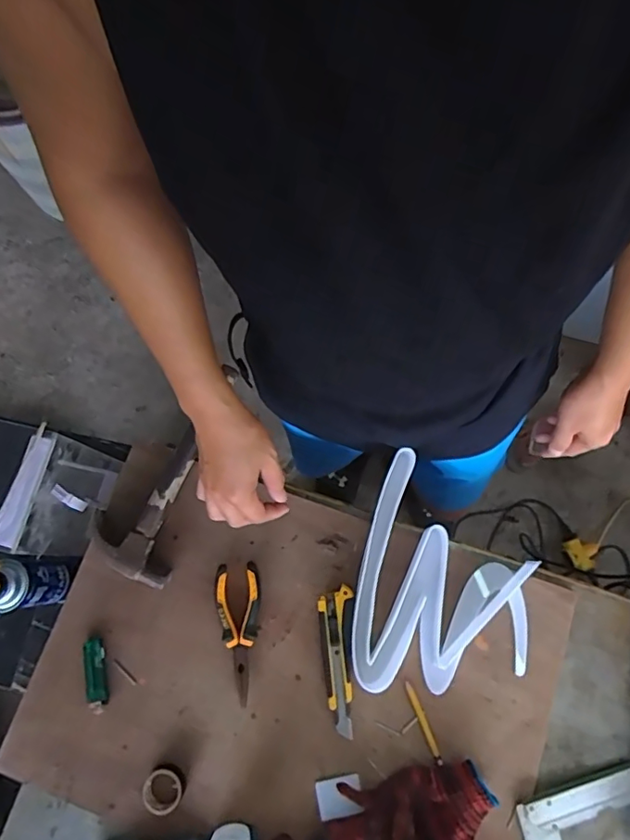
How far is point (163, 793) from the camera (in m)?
0.593
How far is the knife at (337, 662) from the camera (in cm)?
63.7
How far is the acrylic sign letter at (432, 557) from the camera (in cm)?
64.7
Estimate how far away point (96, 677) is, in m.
0.639
